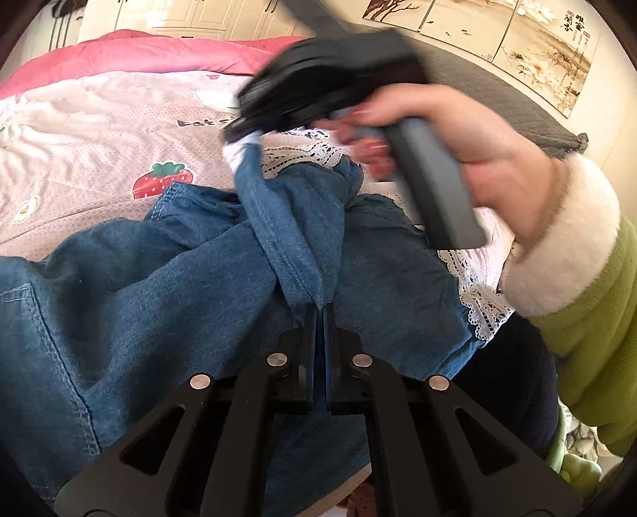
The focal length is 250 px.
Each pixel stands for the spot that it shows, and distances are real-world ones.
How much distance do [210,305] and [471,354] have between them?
0.735 ft

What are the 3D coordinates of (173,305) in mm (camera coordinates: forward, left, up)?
(88, 60, -21)

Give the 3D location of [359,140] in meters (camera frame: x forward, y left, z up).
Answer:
(0.135, -0.025, 0.068)

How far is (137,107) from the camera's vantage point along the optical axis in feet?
0.822

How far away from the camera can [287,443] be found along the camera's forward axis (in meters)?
0.091

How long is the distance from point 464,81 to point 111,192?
163.6 centimetres

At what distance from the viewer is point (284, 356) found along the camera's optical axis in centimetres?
7.9

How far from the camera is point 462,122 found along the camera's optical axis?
100 mm

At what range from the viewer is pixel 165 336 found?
8.1 cm

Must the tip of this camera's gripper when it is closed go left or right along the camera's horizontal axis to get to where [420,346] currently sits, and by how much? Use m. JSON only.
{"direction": "right", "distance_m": 0.068}

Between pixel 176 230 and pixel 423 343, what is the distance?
16.9cm

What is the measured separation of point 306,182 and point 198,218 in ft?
0.285

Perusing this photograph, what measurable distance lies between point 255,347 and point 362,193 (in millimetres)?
212

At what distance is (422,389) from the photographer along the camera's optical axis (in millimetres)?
64

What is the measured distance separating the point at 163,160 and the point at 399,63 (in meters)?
0.223

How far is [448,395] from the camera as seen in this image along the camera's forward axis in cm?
5.6

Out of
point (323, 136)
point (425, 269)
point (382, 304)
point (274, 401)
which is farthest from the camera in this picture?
point (323, 136)

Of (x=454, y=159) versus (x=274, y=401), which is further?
(x=454, y=159)

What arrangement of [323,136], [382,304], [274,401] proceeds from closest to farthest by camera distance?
[274,401] → [382,304] → [323,136]

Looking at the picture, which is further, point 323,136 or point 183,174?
point 323,136

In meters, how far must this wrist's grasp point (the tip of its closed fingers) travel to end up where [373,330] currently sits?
0.035

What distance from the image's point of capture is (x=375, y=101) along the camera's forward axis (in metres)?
0.113

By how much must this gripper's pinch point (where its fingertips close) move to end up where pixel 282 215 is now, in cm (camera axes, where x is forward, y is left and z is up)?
(0.5, 2.0, 5.6)

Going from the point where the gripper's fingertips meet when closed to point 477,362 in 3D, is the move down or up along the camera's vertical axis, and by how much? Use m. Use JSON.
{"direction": "down", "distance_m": 0.070}

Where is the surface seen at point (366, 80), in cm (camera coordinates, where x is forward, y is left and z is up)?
(10.0, -2.5, 8.8)

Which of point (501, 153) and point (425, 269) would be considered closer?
point (501, 153)

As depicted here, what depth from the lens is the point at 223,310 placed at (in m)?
0.104
